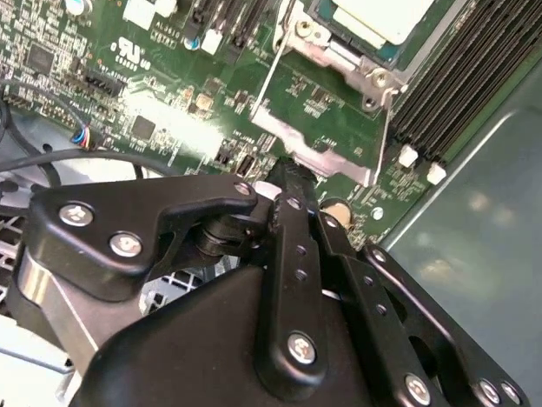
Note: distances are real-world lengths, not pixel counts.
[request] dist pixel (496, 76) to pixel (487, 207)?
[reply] I get 7 centimetres.
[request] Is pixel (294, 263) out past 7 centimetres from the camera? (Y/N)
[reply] Y
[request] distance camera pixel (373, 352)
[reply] I'd say 7 centimetres.
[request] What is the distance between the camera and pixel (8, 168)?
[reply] I'd say 18 centimetres.
